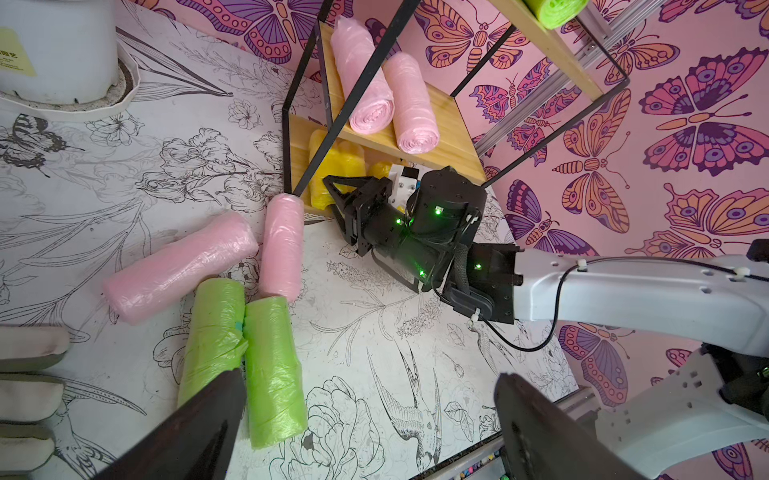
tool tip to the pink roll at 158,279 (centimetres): 27
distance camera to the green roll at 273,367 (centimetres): 28
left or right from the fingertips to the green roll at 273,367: left
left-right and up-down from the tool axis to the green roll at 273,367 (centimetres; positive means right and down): [-10, 15]
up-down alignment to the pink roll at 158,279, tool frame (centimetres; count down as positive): 7
